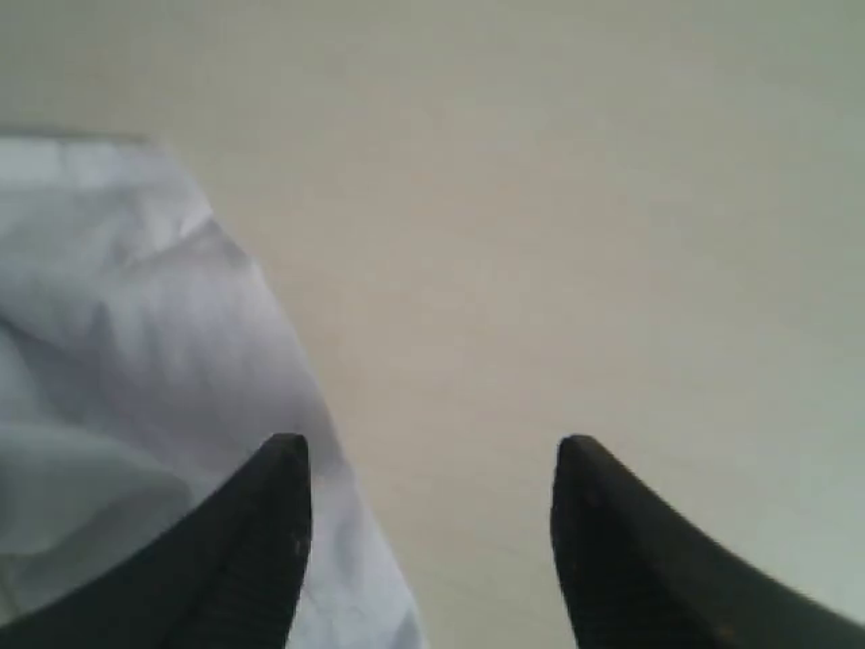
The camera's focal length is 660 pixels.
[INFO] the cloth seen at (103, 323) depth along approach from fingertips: 2 inches
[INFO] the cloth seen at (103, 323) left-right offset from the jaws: left by 3 inches
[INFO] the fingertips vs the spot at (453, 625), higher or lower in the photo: higher
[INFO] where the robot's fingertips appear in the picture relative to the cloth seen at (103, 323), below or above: below
